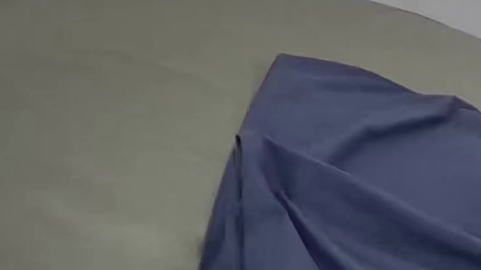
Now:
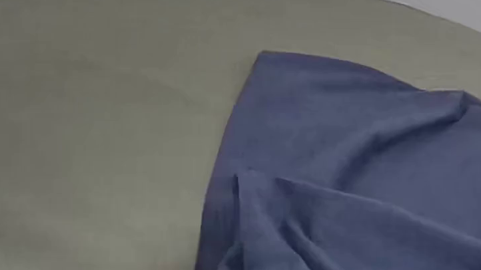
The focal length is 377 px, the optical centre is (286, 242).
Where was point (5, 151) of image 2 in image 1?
[56, 122]
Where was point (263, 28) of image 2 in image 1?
[281, 32]
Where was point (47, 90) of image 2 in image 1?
[91, 75]
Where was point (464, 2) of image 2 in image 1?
[476, 15]
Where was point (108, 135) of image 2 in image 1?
[144, 115]
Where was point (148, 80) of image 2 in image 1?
[179, 73]
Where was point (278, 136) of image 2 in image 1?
[286, 124]
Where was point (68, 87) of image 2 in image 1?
[109, 74]
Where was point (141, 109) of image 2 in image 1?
[172, 96]
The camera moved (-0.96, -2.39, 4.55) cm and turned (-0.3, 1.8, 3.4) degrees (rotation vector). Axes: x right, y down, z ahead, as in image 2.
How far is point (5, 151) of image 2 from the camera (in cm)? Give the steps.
In image 1: (56, 122)
Lens distortion: too large to triangulate
Estimated depth ≈ 19.3 cm
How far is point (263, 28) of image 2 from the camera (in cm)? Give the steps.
In image 1: (281, 32)
Lens distortion: too large to triangulate
Estimated depth ≈ 40.1 cm
